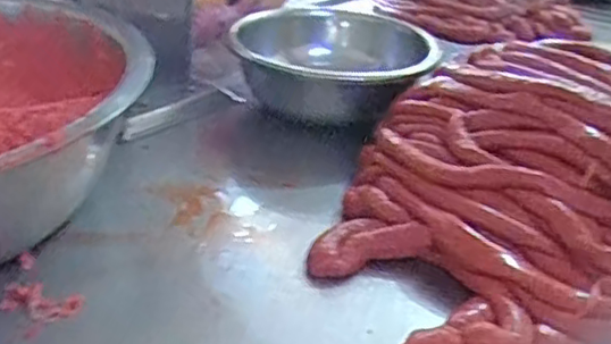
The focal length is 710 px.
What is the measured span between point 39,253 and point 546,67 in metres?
0.68

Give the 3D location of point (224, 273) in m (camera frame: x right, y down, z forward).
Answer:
(-0.090, 0.112, 0.788)

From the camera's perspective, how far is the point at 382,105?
1.03 metres

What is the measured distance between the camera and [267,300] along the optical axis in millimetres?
752

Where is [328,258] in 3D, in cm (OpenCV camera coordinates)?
(2.5, 9.5, 78.0)

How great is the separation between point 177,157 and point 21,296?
386mm

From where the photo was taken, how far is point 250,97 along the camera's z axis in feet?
3.69

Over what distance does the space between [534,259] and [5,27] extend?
762 millimetres

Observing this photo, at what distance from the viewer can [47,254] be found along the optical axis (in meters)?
0.79

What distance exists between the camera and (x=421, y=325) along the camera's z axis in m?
0.71

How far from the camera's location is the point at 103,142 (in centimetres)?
87.8

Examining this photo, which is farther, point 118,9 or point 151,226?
point 118,9

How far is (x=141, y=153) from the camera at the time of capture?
3.482 ft

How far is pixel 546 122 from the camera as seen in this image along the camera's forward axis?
86.9 centimetres

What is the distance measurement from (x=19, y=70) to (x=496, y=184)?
0.63 meters

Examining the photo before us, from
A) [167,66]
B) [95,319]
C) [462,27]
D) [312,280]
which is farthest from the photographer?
[462,27]

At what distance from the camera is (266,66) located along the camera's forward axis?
103.9 centimetres

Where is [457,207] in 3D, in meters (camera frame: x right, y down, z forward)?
(0.173, 0.040, 0.812)

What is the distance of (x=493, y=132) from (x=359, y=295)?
0.29 m

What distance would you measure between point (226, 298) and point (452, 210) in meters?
0.27

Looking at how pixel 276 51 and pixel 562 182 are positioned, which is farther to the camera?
pixel 276 51

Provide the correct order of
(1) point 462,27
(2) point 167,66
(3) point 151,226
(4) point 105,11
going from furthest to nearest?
(1) point 462,27 → (2) point 167,66 → (4) point 105,11 → (3) point 151,226

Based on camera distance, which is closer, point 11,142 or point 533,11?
point 11,142
